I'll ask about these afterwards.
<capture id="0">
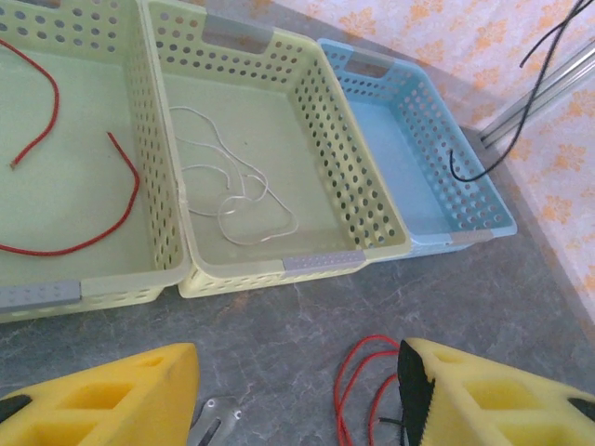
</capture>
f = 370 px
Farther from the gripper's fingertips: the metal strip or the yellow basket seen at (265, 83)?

the yellow basket

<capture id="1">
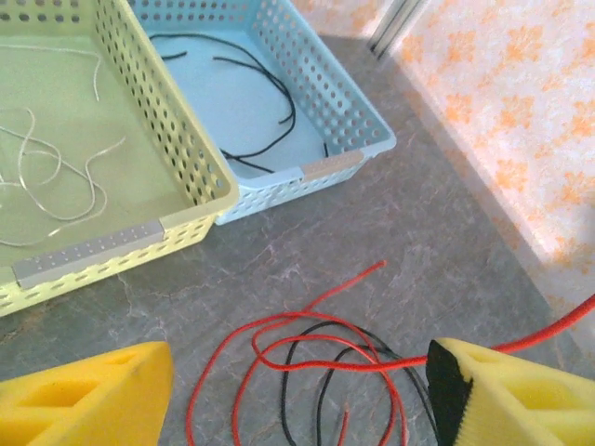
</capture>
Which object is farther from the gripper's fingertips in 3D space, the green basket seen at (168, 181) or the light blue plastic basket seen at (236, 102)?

the light blue plastic basket

